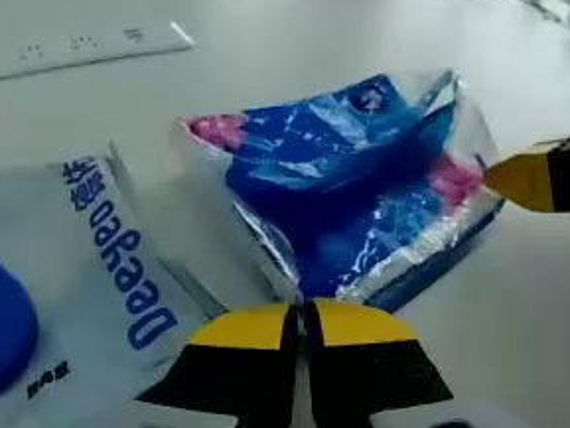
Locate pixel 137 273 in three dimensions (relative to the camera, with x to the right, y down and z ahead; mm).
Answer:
(-45, 20, 125)

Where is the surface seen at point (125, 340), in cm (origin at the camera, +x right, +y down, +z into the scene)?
(-4.6, 3.9, 11.3)

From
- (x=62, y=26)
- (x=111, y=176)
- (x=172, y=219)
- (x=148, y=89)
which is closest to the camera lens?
(x=111, y=176)

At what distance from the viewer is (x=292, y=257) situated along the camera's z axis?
0.14m

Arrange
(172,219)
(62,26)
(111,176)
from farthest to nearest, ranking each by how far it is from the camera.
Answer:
1. (62,26)
2. (172,219)
3. (111,176)

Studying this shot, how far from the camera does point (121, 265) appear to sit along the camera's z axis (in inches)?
5.01

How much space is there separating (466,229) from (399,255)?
42 mm

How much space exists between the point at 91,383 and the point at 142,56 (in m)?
0.23

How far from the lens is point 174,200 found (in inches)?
7.03

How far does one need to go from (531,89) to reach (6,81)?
1.496 ft

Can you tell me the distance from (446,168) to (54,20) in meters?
0.33

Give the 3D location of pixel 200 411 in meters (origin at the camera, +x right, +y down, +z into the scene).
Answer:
(-0.016, 0.038, 0.072)

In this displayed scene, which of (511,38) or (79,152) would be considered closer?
(79,152)

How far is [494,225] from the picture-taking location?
199mm

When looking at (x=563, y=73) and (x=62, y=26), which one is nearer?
(x=62, y=26)

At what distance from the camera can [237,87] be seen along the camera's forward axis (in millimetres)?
257

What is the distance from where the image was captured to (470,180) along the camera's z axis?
0.18 meters

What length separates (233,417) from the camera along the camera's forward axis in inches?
2.80

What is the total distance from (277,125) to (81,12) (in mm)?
266

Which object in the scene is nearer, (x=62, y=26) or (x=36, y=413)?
(x=36, y=413)

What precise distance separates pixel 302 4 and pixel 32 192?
36.7 cm

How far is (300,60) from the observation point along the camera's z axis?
30.5 centimetres

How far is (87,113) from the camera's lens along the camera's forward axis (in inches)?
8.25
